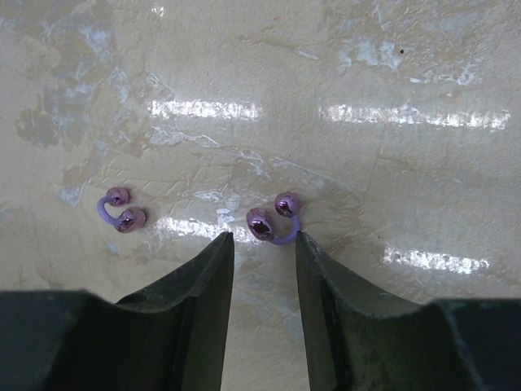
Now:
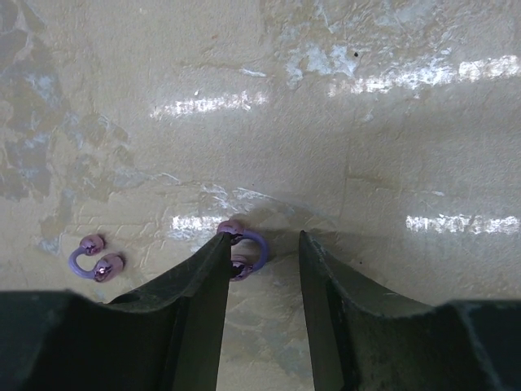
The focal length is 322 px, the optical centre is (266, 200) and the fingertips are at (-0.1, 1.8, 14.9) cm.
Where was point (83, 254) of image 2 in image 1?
[108, 203]
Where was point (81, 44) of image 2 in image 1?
[145, 6]
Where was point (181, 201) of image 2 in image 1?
[216, 164]
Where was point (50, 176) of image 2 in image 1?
[86, 126]
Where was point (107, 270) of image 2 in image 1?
[130, 222]
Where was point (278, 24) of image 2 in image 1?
[337, 15]
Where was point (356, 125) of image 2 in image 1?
[392, 112]
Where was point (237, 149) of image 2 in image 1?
[280, 121]
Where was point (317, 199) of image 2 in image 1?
[347, 174]
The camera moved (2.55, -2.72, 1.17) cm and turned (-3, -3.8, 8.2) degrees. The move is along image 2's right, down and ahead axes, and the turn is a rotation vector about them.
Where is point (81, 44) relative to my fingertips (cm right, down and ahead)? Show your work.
Same point in image 1: (145, 6)
Lens distortion: small
Without the rotation = (145, 6) rotated by (3, 3.8, -8.2) degrees = (138, 6)
Shift in x = 138 - 81 = 57 px
Pixels from centre = 138 - 266 = -128 px
Depth = (focal length * move right - pixels from centre * move ahead) / shift = (322 * 2.55 - (-128) * 1.17) / 57 = (821.1 - (-149.76)) / 57 = 970.86 / 57 = 17.0 cm
Right of the camera ~ -9.9 cm
Down from the camera ~ -8.4 cm
Offset = (right, down, depth) - fingertips = (-9.9, -8.4, 17.0) - (-0.1, 1.8, 14.9) = (-9.8, -10.2, 2.1) cm
Would the fingertips close on that exact spot? no
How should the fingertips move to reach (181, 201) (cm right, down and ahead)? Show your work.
Same point in image 1: (216, 164)
Lens distortion: small
Without the rotation = (216, 164) rotated by (3, 3.8, -8.2) degrees = (232, 153)
Shift in x = 232 - 181 = 51 px
Pixels from centre = 232 - 266 = -34 px
Depth = (focal length * move right - pixels from centre * move ahead) / shift = (322 * 2.55 - (-34) * 1.17) / 51 = (821.1 - (-39.78)) / 51 = 860.88 / 51 = 16.9 cm
Right of the camera = (x - centre x) * depth / focal length = (181 - 266) * 16.9 / 322 = -4.5 cm
Down from the camera = (y - centre y) * depth / focal length = (201 - 200) * 16.9 / 322 = 0.1 cm
Offset = (right, down, depth) - fingertips = (-4.5, 0.1, 16.9) - (-0.1, 1.8, 14.9) = (-4.4, -1.7, 2.0) cm
Would the fingertips close on that exact spot? no
